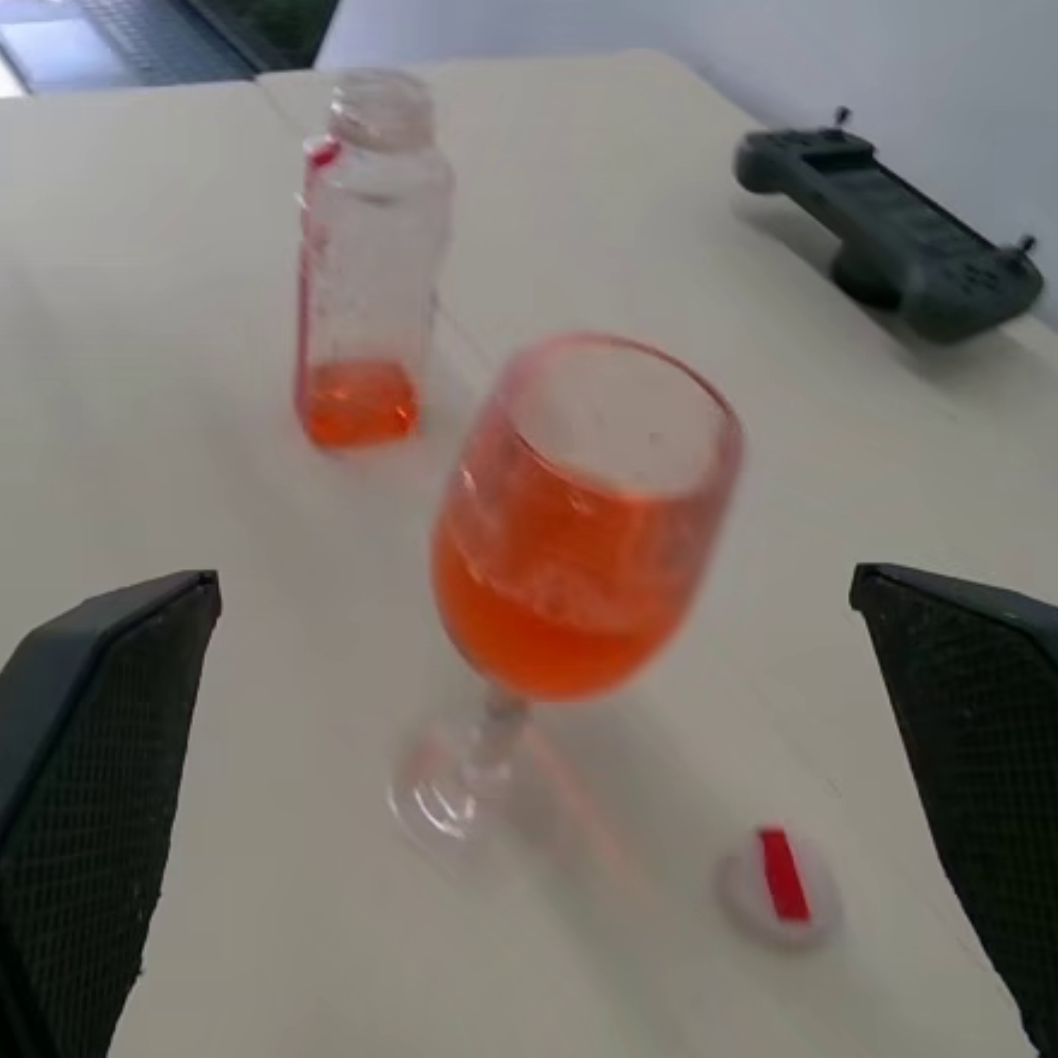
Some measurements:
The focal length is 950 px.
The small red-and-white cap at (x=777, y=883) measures 38 mm across.
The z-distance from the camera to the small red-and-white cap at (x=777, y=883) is 304 mm.
